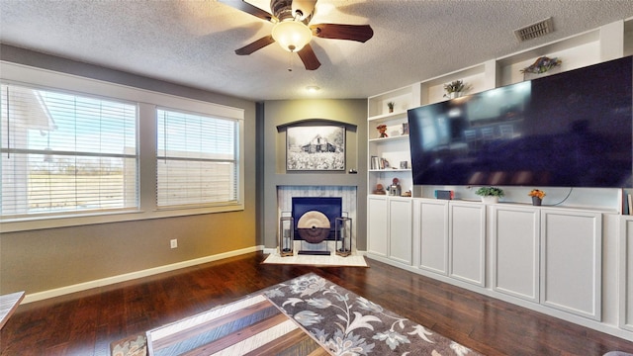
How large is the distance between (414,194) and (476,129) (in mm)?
1134

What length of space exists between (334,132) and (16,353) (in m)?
4.00

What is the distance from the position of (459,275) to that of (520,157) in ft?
4.91

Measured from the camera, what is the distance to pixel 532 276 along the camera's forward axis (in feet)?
7.66

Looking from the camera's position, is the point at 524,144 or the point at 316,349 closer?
the point at 316,349

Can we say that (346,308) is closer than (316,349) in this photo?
No

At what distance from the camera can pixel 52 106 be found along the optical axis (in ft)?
8.50

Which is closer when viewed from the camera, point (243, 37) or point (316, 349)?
point (316, 349)

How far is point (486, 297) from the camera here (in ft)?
8.51

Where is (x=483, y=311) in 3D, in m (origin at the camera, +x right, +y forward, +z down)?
(1.62, 2.29, 1.30)

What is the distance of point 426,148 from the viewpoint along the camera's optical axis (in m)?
3.04

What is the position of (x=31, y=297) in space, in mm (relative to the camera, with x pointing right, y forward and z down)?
(-2931, 2430, 1224)

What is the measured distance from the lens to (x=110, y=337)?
75.6 inches

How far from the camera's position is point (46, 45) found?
93.7 inches

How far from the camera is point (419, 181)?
125 inches

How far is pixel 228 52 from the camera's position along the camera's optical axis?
2.48m

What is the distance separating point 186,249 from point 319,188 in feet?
7.42

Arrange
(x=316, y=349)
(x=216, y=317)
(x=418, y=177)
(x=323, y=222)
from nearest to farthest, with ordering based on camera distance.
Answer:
(x=316, y=349) → (x=216, y=317) → (x=418, y=177) → (x=323, y=222)

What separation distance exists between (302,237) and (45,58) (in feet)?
12.3

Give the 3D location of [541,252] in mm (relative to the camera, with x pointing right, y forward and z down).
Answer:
(2166, 2277, 719)

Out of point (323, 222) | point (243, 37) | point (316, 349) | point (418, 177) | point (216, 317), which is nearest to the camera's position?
point (316, 349)

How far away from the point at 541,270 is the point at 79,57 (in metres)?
5.29

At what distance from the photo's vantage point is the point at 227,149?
3.96m
